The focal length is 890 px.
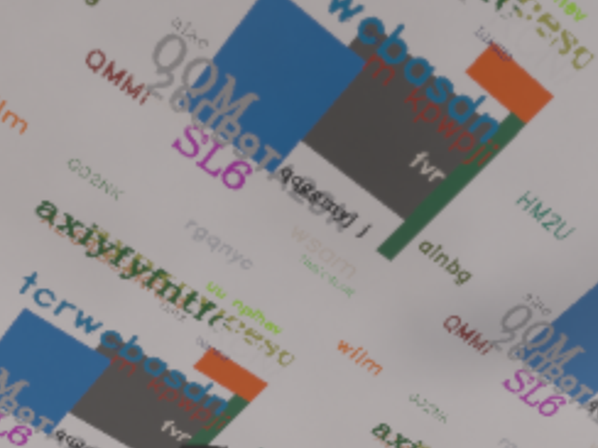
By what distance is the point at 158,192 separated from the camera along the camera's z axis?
0.138 meters

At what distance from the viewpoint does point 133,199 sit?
13.9cm

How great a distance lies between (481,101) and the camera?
12.7cm

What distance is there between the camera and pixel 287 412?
0.156 m

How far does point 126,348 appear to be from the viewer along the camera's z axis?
0.499 feet

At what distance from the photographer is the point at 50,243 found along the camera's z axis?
144mm

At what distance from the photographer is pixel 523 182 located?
13.2cm

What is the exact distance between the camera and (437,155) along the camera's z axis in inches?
5.16

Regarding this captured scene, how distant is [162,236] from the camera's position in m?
0.141
